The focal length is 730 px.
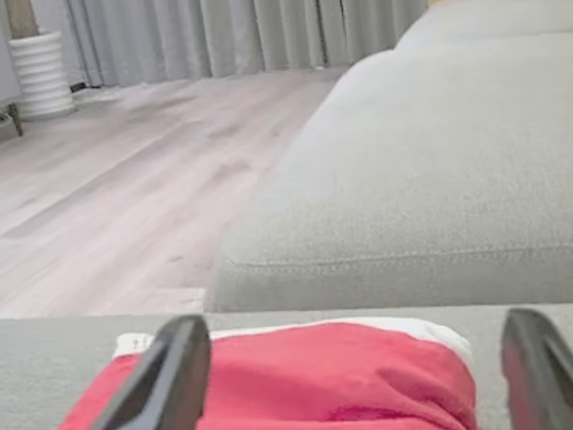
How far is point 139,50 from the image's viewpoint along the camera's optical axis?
163.84 inches

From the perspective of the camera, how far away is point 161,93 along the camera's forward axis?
147.01 inches

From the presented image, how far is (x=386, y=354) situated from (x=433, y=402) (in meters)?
0.026

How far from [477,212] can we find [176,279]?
3.187 ft

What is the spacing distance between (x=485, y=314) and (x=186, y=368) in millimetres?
352

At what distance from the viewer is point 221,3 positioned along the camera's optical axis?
395.0 cm

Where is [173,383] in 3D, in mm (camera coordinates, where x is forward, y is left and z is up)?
(93, 15, -22)

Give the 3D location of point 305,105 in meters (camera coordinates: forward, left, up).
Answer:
(3.006, -0.082, 0.442)

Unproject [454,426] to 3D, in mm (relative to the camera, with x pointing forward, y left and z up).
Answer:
(250, -60, -76)

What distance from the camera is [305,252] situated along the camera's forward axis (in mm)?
645

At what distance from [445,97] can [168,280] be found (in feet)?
2.489

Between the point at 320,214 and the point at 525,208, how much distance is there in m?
0.187

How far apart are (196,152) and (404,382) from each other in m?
2.281

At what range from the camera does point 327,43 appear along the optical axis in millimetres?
3862

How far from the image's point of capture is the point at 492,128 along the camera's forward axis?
2.666 feet

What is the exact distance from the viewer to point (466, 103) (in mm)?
941

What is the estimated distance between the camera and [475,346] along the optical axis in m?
0.374

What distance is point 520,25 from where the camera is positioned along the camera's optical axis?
178.3cm
